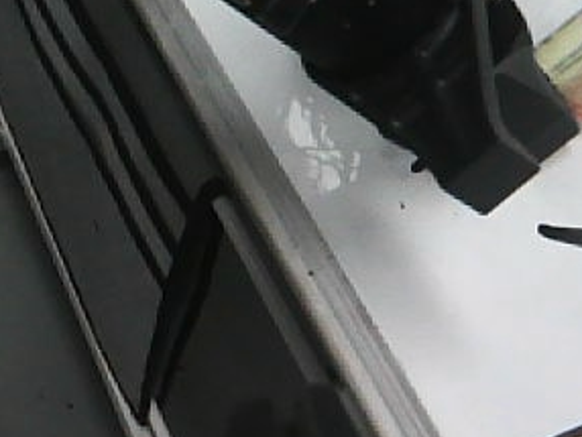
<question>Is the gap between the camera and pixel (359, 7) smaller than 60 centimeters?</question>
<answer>yes</answer>
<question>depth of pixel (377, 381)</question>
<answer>about 35.5 centimeters</answer>
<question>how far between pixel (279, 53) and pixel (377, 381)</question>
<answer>about 14.6 centimeters</answer>
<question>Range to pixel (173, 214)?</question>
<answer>about 59.7 centimeters</answer>
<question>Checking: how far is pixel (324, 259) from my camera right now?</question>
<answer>about 38.1 centimeters</answer>
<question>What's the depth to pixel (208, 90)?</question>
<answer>about 42.6 centimeters</answer>
